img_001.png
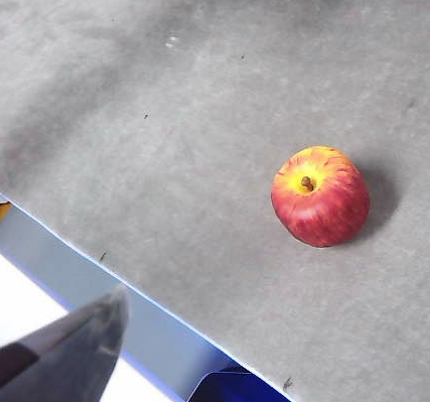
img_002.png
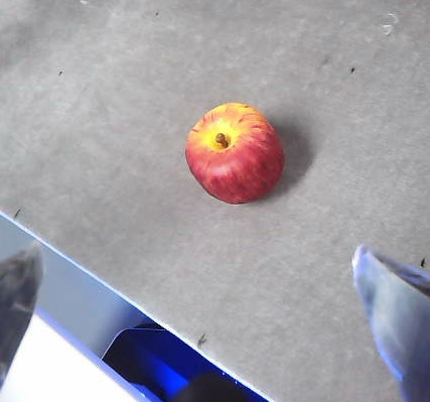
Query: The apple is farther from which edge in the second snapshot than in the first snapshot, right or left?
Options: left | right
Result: right
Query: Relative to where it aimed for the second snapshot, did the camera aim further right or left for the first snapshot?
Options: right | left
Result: left
